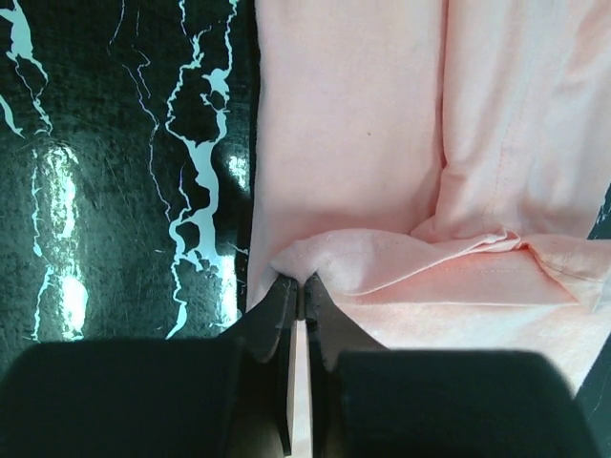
nearer the camera? the surface at (192, 254) or the surface at (159, 49)
=> It looks like the surface at (159, 49) is nearer.
What's the z-distance of the surface at (91, 143) from the camera? [millimeters]
=> 139 millimeters.
Quick one: the surface at (111, 148) or the surface at (142, 322), which is farther out from the camera?
=> It would be the surface at (142, 322).
How far apart, point to point, are the surface at (293, 42) and the surface at (111, 148)? [millimeters]
=> ~82 millimeters
Is it the surface at (293, 42) or the surface at (466, 160) that's closer to the camera?
=> The surface at (293, 42) is closer.
How far do you reckon the surface at (466, 160) is from the surface at (142, 322)? [millimeters]
=> Around 169 millimeters, point to point.
